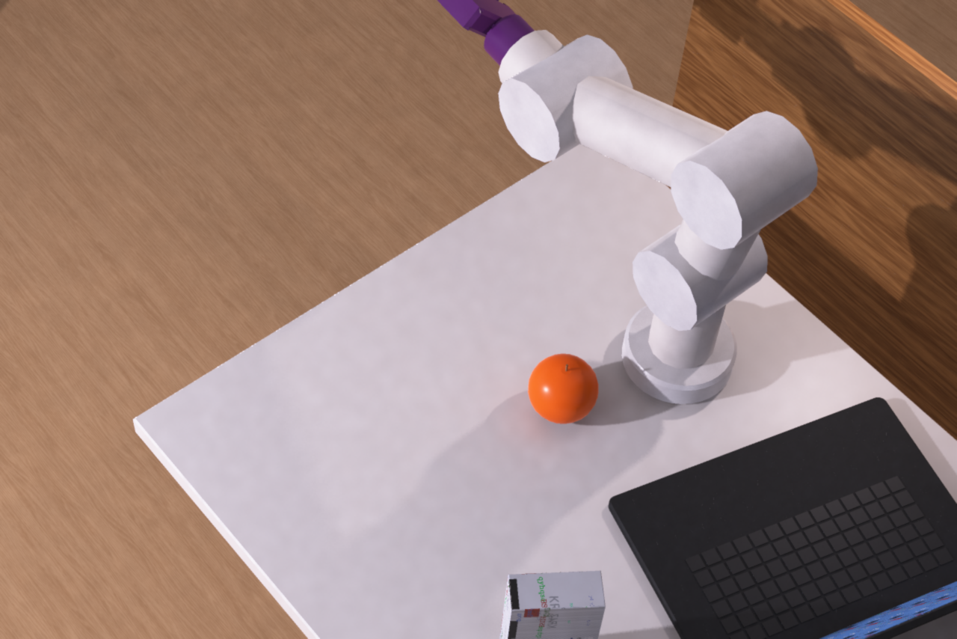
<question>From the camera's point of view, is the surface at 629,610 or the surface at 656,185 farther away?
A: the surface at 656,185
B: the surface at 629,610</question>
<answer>A</answer>
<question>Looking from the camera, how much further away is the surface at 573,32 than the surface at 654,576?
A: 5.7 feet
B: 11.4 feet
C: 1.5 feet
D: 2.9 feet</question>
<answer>A</answer>
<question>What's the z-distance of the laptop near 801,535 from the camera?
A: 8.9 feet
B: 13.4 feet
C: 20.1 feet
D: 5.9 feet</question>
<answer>D</answer>
